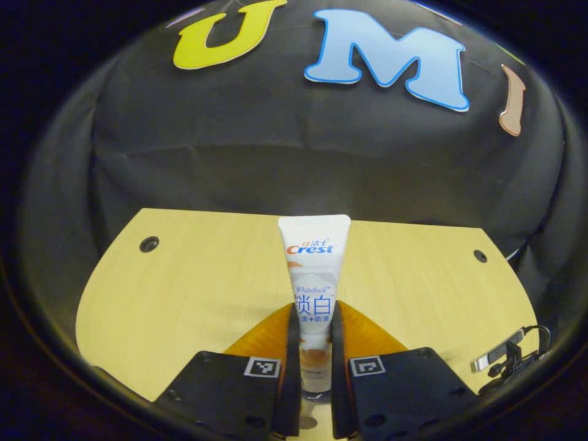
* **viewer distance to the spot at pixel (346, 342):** 0.09 metres
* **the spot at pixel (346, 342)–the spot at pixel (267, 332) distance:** 0.05 metres
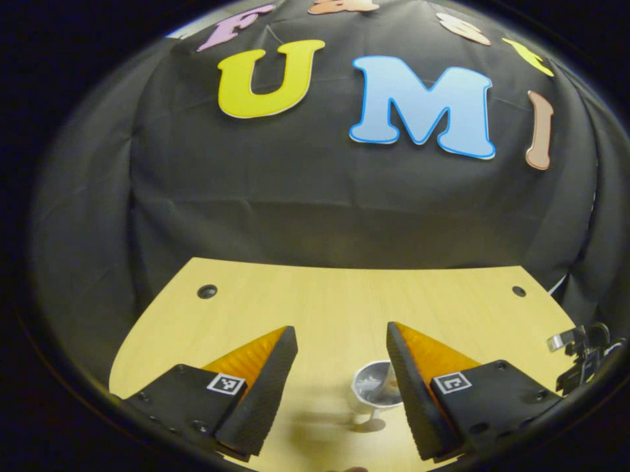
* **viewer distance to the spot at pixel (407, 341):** 0.10 metres
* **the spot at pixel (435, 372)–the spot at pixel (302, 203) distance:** 0.51 metres
